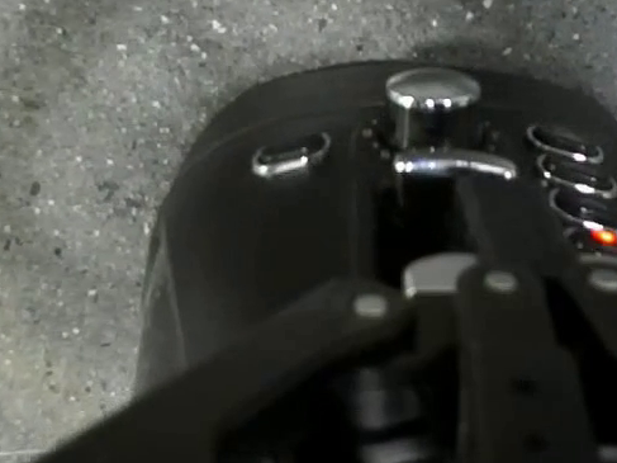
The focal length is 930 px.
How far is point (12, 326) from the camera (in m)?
0.332
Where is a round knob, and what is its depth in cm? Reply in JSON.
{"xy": [435, 94], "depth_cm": 21.8}
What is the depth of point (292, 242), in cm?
19.7
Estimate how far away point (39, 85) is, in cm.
28.9
